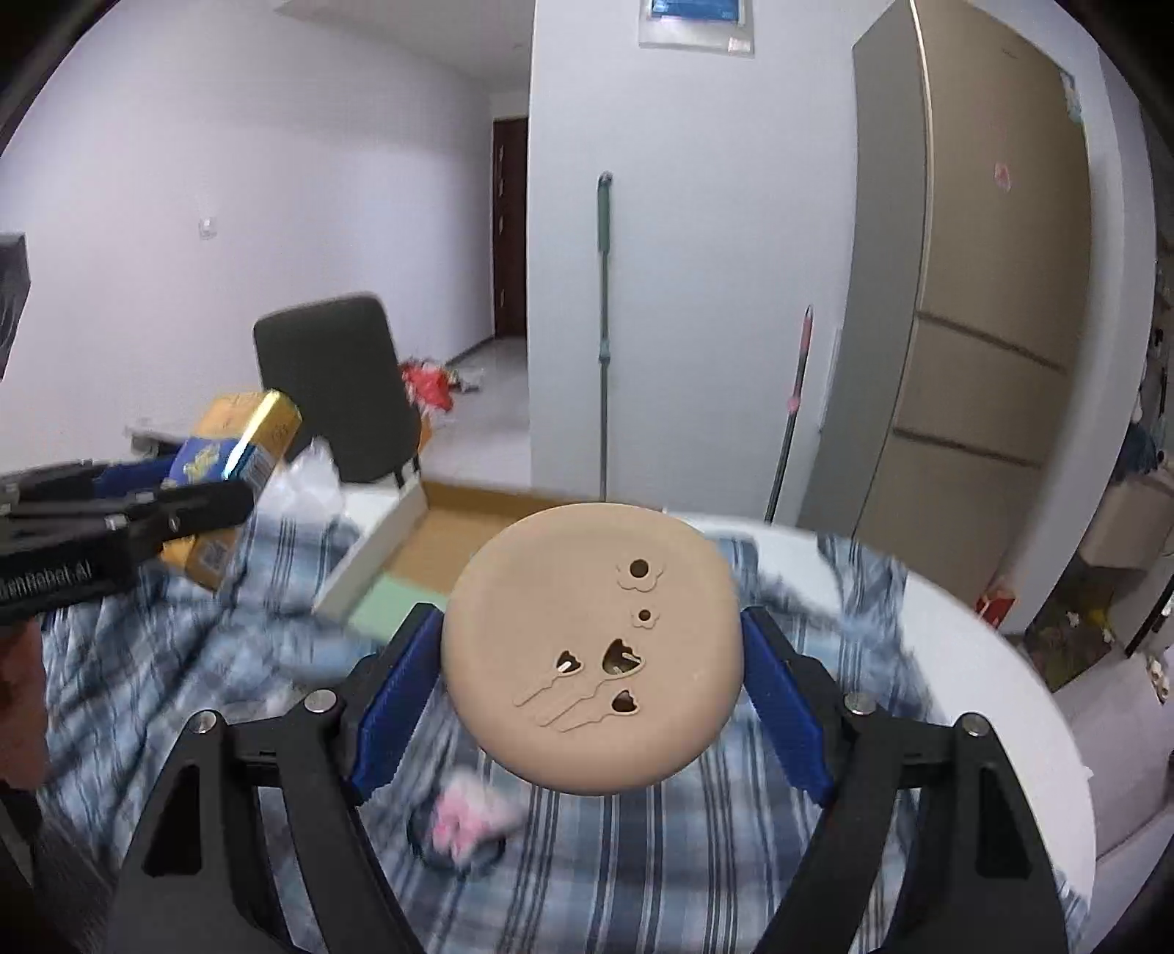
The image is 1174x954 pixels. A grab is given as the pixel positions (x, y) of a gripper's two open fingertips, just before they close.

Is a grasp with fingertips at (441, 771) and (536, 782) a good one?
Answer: No

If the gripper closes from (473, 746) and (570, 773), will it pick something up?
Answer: No

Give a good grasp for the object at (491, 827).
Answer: [[429, 804], [530, 838]]

